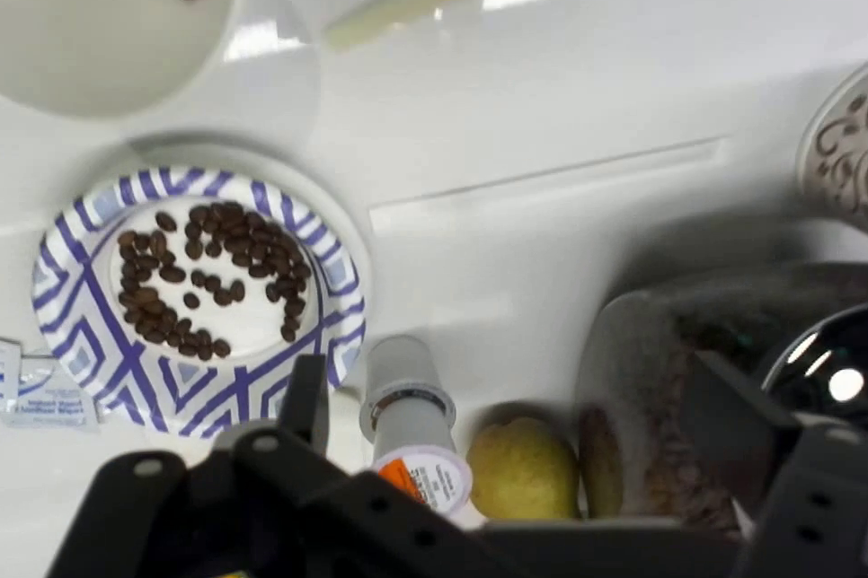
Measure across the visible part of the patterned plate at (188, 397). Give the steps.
Actual size ≈ 14.7 cm
Edge pixels: (49, 344), (346, 248)
Size in pixels = √((346 - 49)² + (344 - 248)²) = 312 px
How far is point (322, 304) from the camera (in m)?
0.331
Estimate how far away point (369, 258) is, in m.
0.335
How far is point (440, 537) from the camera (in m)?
0.086
